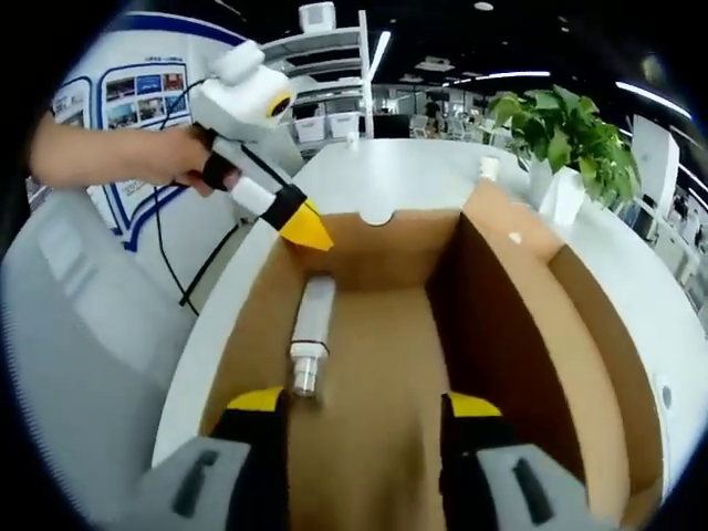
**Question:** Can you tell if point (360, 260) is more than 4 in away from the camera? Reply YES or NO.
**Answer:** YES

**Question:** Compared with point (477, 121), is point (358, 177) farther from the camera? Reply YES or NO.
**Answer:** NO

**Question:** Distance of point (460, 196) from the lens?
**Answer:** That's 17.5 in.

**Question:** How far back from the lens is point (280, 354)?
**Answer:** Around 6.3 in.

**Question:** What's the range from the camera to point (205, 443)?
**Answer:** 2.0 in, roughly.

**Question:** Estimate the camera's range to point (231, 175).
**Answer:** Maybe 5.4 in.

